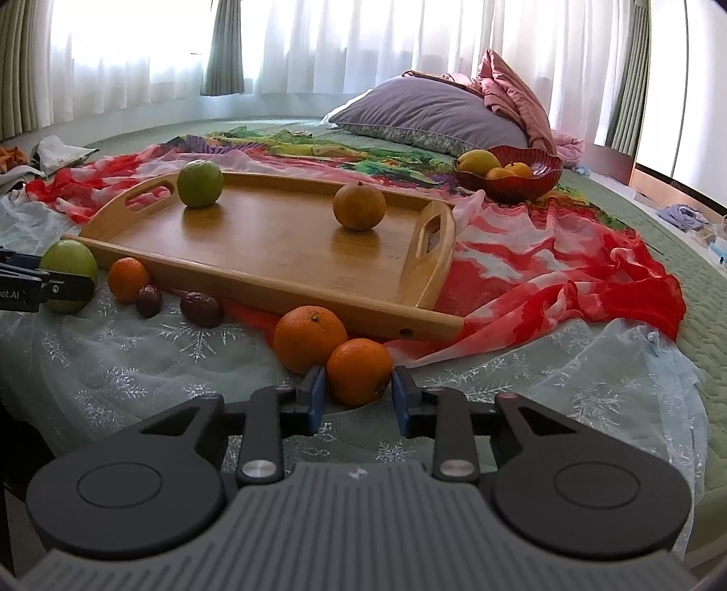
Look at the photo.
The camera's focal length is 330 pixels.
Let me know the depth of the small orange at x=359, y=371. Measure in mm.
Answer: 139 millimetres or so.
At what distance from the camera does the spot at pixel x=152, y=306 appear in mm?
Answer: Roughly 200 millimetres.
